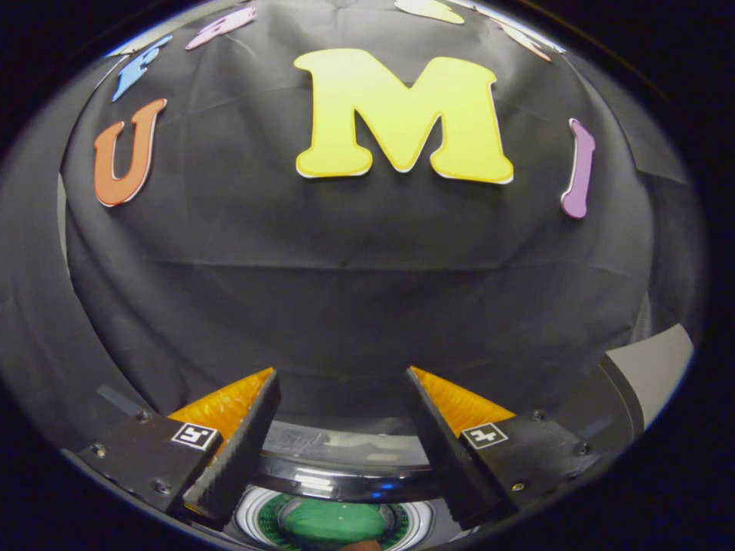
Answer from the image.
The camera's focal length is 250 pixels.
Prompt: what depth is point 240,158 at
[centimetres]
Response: 28.4

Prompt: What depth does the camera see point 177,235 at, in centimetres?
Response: 32.9

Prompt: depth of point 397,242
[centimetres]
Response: 34.7

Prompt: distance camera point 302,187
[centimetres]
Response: 31.0

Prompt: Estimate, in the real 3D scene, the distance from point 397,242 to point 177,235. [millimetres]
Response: 373

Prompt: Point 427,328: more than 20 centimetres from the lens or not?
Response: Yes.

